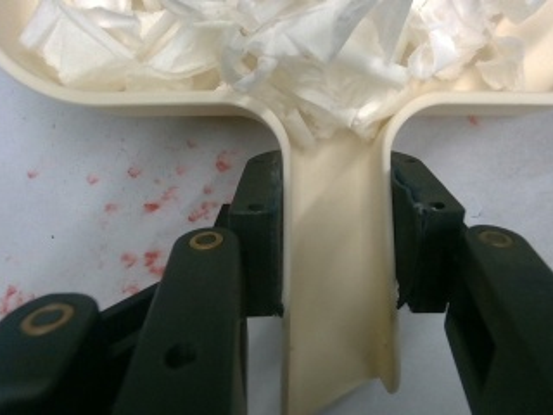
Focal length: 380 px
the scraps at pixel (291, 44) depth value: 82 millimetres
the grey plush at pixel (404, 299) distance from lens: not in the image
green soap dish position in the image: can't see any green soap dish
